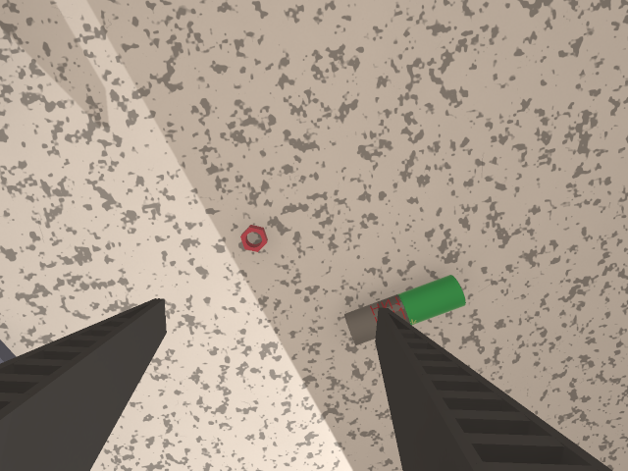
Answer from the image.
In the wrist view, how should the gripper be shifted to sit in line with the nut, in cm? left by 1.3 centimetres, then up by 0.9 centimetres
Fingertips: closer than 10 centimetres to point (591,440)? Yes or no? no
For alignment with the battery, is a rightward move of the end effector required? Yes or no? yes
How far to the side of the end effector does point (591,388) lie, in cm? right by 15.1 centimetres
